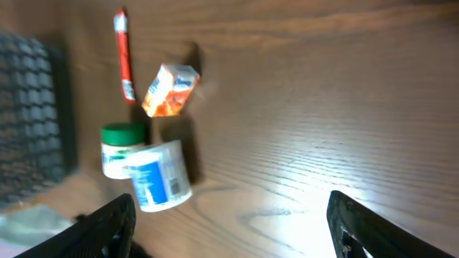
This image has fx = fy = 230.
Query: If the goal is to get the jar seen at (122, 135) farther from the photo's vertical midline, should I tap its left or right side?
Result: Right.
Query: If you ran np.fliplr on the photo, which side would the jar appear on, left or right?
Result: Right.
